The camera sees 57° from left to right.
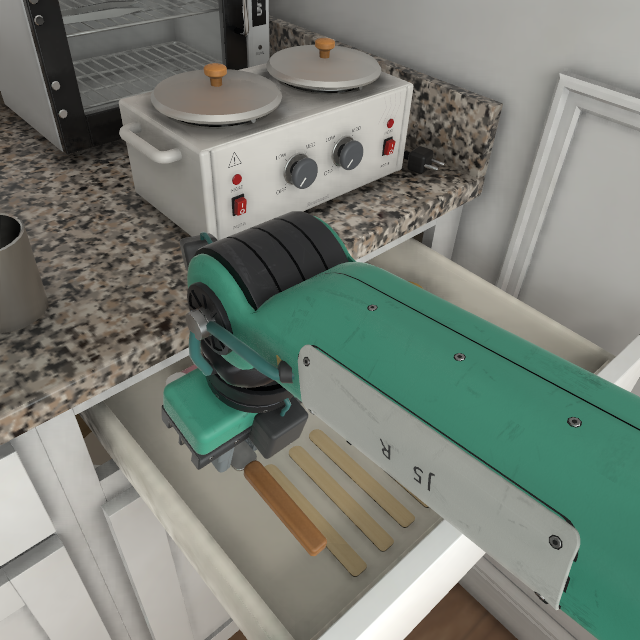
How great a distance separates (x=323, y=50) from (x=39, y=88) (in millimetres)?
360

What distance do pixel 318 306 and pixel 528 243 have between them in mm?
620

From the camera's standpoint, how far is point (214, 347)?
31.1 cm

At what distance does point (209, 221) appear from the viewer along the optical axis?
61.1 cm

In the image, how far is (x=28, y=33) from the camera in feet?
2.25

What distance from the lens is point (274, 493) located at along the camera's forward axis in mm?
463

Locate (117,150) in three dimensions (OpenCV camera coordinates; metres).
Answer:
(-0.282, -0.236, 0.819)

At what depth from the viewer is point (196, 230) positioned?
63.7 cm

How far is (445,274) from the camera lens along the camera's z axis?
0.81m

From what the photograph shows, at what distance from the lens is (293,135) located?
0.63 metres

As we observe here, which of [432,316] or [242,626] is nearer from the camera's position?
[432,316]

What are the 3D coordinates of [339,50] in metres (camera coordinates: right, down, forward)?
(0.024, -0.337, 0.735)

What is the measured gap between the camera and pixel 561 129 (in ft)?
2.27

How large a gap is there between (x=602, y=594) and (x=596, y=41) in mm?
636

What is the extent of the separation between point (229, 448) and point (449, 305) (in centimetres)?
22.1

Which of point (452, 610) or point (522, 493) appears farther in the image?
point (452, 610)

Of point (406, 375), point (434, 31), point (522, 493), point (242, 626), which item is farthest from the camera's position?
point (434, 31)

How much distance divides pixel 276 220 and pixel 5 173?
1.978 feet

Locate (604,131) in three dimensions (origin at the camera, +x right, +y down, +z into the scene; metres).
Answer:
(0.322, -0.213, 0.664)

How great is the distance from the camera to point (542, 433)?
7.20 inches

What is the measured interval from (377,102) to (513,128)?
18.7cm

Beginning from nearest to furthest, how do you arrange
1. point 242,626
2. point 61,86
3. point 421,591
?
point 421,591 < point 242,626 < point 61,86

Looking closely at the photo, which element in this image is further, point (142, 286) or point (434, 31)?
point (434, 31)
